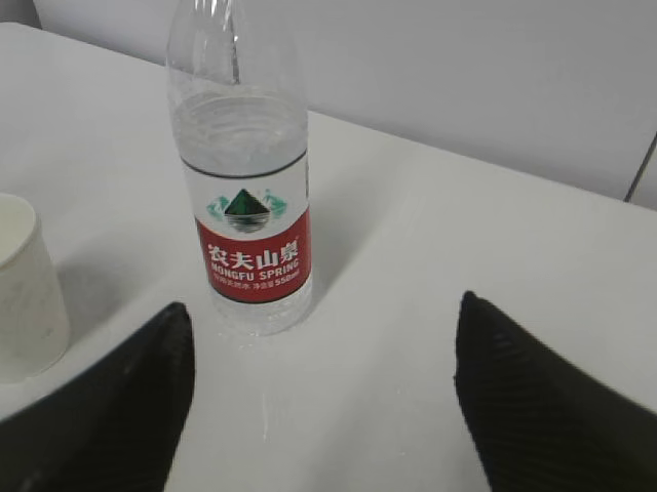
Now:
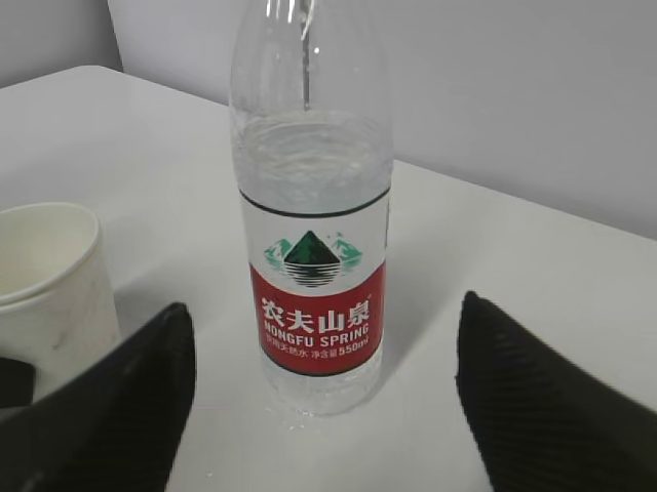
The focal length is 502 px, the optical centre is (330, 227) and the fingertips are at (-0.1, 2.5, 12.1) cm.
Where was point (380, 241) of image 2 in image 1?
[302, 193]
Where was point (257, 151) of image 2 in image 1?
[194, 123]
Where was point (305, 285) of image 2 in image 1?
[243, 231]
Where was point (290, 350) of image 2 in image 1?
[234, 284]
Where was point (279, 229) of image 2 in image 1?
[218, 188]
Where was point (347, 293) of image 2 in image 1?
[278, 236]
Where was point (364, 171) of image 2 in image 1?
[285, 138]
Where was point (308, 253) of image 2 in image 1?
[243, 206]
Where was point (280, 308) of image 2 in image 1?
[224, 251]
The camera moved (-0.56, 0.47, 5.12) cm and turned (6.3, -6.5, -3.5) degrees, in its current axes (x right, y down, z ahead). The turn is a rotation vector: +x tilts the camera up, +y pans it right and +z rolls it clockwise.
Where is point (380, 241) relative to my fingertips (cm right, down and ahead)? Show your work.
Match in image 1: (302, 193)
Lens distortion: small
Without the rotation = (302, 193) rotated by (-6.3, 6.5, 3.5) degrees = (359, 248)
Disparity in x = 359 - 380 = -21 px
Pixels from centre = 359 - 330 = 29 px
Depth = (focal length * move right - pixels from centre * move ahead) / disparity = (502 * (-0.56) - 29 * 5.12) / (-21) = (-281.12 - 148.48) / (-21) = -429.6 / (-21) = 20.5 cm
Right of the camera = (x - centre x) * depth / focal length = (380 - 330) * 20.5 / 502 = 2.0 cm
Down from the camera = (y - centre y) * depth / focal length = (241 - 227) * 20.5 / 502 = 0.6 cm
Offset = (right, down, depth) - fingertips = (2.0, 0.6, 20.5) - (-0.1, 2.5, 12.1) = (2.1, -1.9, 8.4) cm
Would closing now pinch that exact spot? no
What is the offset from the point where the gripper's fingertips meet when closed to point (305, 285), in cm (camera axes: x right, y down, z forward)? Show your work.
Match in image 1: (243, 231)
Lens distortion: small
Without the rotation = (243, 231) rotated by (-6.3, 6.5, 3.5) degrees = (299, 283)
Disparity in x = 299 - 305 = -6 px, too small to triangulate
Depth by eye ≈ 20.2 cm
Right of the camera = (x - centre x) * depth / focal length = (305 - 330) * 20.2 / 502 = -1.0 cm
Down from the camera = (y - centre y) * depth / focal length = (285 - 227) * 20.2 / 502 = 2.3 cm
Offset = (right, down, depth) - fingertips = (-1.0, 2.3, 20.2) - (-0.1, 2.5, 12.1) = (-0.9, -0.2, 8.1) cm
Would closing now pinch that exact spot? no
